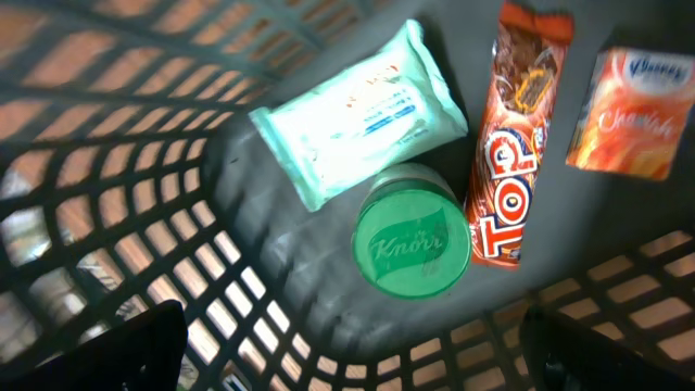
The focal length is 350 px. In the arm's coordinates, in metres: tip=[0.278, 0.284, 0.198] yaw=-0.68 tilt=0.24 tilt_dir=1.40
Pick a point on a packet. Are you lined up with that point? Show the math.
Packet: at (380, 114)
Going straight down, the gripper lands at: (369, 214)
Offset right in the image ≈ 0.003 m
Offset up in the image ≈ 0.051 m
Image right, in the arm's axes = (cos(yaw), sin(yaw)) = (cos(-0.68), sin(-0.68)) = (0.778, -0.629)
Image up, in the arm's axes = (-sin(yaw), cos(yaw)) = (0.629, 0.778)
Move = offset right * image right + offset up * image up = 0.003 * (0.778, -0.629) + 0.051 * (0.629, 0.778) = (0.034, 0.038) m
New position = tip + move = (0.278, 0.284) + (0.034, 0.038) = (0.312, 0.322) m
Length of the move = sqrt(0.034^2 + 0.038^2) = 0.051 m
Lined up (within 0.02 m)? 0.051 >= 0.02, so no
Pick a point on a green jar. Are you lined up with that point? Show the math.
Green jar: at (411, 238)
Going straight down, the gripper lands at: (369, 214)
Offset right in the image ≈ 0.022 m
Offset up in the image ≈ -0.012 m
Image right, in the arm's axes = (cos(yaw), sin(yaw)) = (cos(-0.68), sin(-0.68)) = (0.778, -0.629)
Image up, in the arm's axes = (-sin(yaw), cos(yaw)) = (0.629, 0.778)
Move = offset right * image right + offset up * image up = 0.022 * (0.778, -0.629) + (-0.012) * (0.629, 0.778) = (0.010, -0.023) m
New position = tip + move = (0.278, 0.284) + (0.010, -0.023) = (0.288, 0.261) m
Length of the move = sqrt(0.010^2 + (-0.023)^2) = 0.025 m
Lined up (within 0.02 m)? 0.025 >= 0.02, so no
